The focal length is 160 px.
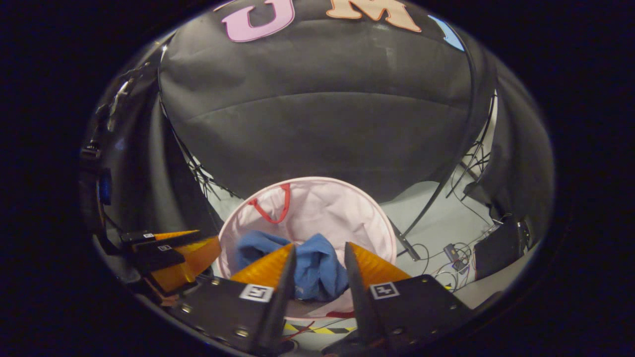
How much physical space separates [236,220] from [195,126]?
1.679ft

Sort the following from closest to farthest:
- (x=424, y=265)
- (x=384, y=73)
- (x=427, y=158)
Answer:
(x=384, y=73) < (x=427, y=158) < (x=424, y=265)

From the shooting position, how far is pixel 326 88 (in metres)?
0.410

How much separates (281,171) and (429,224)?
1.095 meters

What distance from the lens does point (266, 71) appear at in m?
0.361

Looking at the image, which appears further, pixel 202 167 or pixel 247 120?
pixel 202 167

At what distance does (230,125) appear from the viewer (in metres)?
0.495

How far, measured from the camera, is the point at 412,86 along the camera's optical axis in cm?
36.0

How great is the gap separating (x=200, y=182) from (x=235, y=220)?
549 millimetres

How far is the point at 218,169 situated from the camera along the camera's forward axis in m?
0.652

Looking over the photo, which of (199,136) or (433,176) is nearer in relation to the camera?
(199,136)

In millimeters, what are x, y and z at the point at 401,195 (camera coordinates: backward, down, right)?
(-1071, 109, 622)

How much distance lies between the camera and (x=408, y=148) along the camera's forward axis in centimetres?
57.6

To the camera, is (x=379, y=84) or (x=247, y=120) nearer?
(x=379, y=84)

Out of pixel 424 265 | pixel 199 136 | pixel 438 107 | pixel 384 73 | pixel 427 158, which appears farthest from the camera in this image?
pixel 424 265

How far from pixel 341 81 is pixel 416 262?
123.6 cm

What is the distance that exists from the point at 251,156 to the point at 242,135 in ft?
0.368

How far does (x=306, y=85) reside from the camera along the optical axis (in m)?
0.402

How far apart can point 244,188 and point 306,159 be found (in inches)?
14.90

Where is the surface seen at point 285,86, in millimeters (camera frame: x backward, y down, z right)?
(-404, -346, -102)

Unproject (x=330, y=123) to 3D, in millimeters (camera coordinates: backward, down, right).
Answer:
(-506, -229, 41)

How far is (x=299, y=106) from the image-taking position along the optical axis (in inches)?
18.15

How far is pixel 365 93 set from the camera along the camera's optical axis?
412 mm
